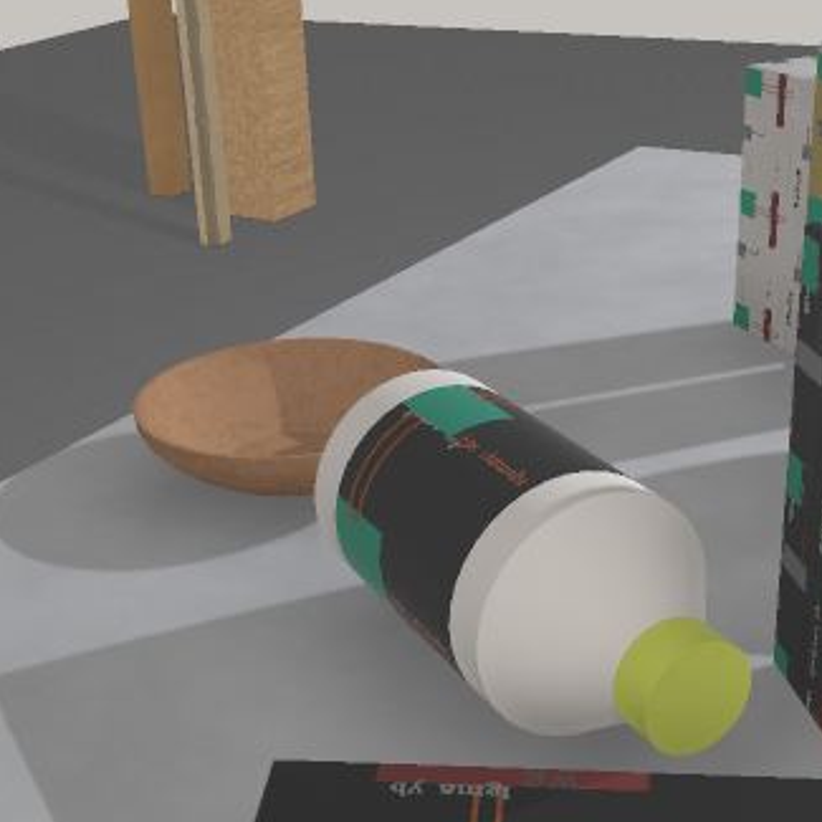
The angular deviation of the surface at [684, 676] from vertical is 0 degrees.
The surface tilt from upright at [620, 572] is 52 degrees.
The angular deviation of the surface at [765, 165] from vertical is 0 degrees.
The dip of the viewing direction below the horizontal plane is 23 degrees.
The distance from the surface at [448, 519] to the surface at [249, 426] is 20.9 cm.
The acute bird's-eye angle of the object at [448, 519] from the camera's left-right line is 63 degrees.
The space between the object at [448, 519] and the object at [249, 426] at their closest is 4.0 cm.
